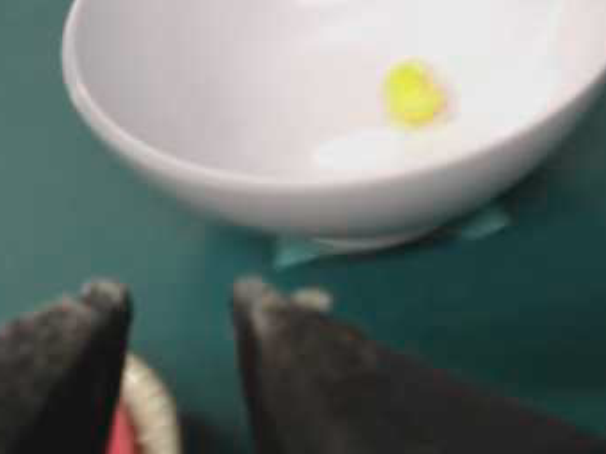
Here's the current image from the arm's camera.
Camera distance of the spot at pixel 15,166, in inches? Round it. Don't use digits. sixteen inches
For this image, determine the depth of the spot at pixel 400,299. In inches, please. Round it. Don't use digits. thirteen inches
What is the distance between the spot at pixel 214,283 and the spot at pixel 400,299, measured point to point, in inches? Round it. Don't use digits. two inches
Depth of the spot at pixel 143,2 from the viewer, in inches? Round it. Don't use digits. fourteen inches
Who's farther from the camera here, the spot at pixel 589,342 or the spot at pixel 131,193? the spot at pixel 131,193
Camera-to-spot at pixel 164,82 range, in inches? Round it. Don't use digits. fourteen inches
How far back from the lens is the spot at pixel 214,283, in inches? Round it. Don't use digits. thirteen inches
